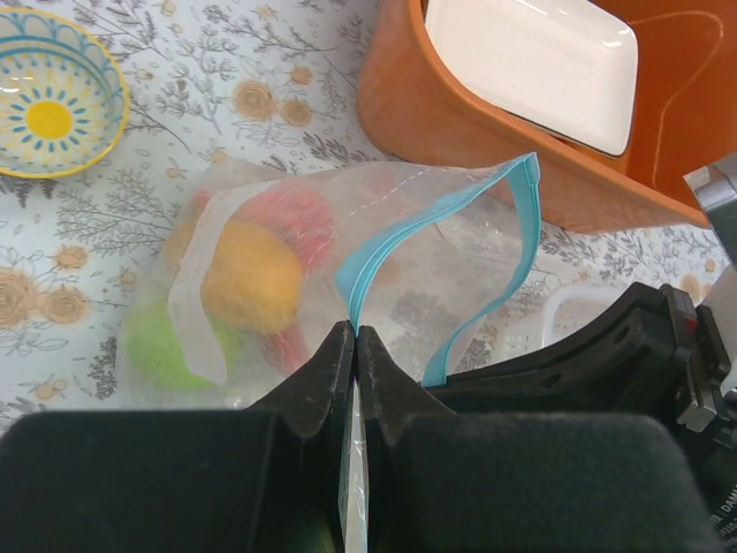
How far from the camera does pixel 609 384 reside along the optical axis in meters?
0.159

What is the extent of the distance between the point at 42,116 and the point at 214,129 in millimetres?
132

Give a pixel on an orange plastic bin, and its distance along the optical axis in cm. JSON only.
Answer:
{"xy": [438, 128], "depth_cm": 36.5}

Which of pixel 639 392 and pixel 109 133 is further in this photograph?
pixel 109 133

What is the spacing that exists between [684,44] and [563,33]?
16.0cm

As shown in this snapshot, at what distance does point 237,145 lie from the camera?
0.414 m

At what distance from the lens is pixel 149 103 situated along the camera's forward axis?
39.0cm

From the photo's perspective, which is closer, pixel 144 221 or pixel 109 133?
pixel 109 133

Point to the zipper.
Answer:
(380,236)

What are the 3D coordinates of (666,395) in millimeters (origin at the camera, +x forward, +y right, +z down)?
(149, 103, 38)

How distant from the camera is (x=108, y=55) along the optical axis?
330 millimetres

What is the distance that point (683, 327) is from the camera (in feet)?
0.511

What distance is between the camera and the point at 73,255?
361 millimetres

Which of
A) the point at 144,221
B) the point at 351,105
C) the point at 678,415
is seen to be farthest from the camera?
the point at 351,105

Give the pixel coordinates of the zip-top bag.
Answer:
(461, 278)

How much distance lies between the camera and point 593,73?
46.0cm

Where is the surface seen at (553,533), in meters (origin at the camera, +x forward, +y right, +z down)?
(0.029, 0.013, 0.016)

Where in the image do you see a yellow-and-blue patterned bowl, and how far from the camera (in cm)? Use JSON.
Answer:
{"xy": [52, 93], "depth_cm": 35.5}

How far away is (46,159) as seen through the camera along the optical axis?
13.74 inches

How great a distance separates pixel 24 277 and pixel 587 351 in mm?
392

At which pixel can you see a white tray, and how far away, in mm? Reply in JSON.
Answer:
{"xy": [530, 52], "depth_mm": 437}

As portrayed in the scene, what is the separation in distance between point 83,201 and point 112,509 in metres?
0.405
